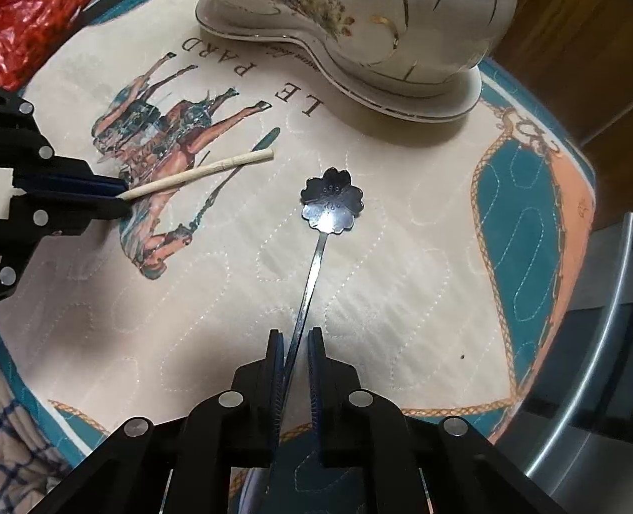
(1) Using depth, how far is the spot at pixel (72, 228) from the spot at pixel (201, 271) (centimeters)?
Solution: 6.4
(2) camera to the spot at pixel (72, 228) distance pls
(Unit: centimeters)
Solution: 10.2
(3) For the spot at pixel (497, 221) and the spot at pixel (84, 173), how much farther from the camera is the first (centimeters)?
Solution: 3.4
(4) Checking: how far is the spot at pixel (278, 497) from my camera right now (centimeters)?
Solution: 11.0
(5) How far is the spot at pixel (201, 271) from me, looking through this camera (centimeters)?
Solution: 12.9
